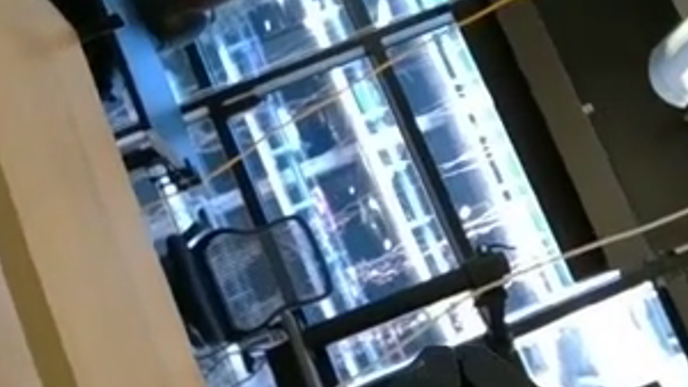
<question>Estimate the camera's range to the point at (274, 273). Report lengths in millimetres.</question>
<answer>3495</answer>
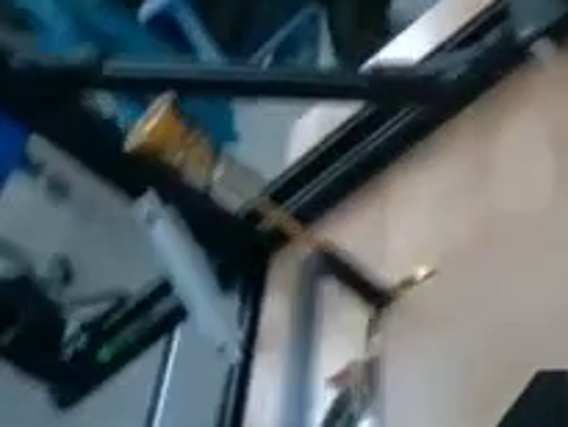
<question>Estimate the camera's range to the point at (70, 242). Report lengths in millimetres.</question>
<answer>4458</answer>
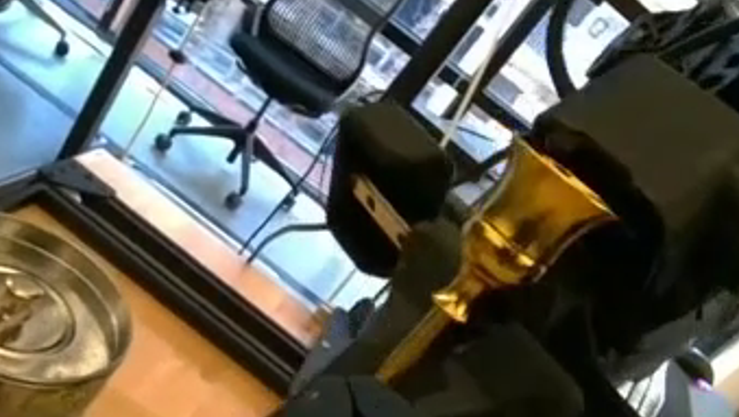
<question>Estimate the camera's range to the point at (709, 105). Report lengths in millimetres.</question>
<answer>202</answer>
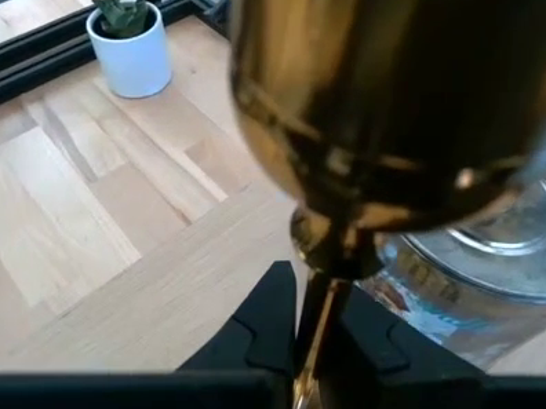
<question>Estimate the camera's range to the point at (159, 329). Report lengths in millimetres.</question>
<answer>190</answer>
